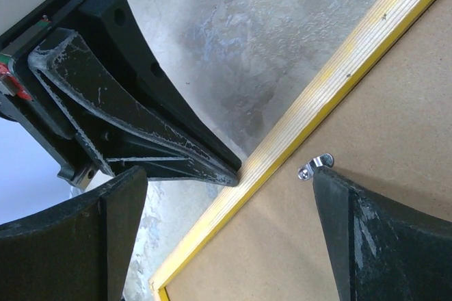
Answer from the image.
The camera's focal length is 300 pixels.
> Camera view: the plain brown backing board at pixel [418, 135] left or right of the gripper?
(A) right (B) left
(A) right
